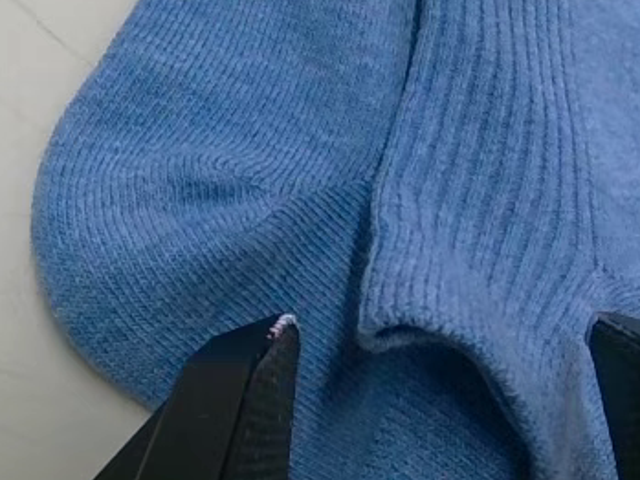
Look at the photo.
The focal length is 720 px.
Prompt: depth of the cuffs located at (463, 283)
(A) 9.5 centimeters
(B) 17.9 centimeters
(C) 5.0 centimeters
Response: (A)

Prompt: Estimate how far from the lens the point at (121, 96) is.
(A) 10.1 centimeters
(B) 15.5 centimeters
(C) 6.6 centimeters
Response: (A)

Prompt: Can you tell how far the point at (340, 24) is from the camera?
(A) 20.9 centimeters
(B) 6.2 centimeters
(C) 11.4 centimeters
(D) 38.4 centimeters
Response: (C)

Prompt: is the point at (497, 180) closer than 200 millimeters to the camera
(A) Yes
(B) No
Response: (A)

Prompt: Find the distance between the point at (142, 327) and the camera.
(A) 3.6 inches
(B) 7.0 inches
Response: (A)

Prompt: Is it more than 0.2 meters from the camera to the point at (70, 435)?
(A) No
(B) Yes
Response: (A)

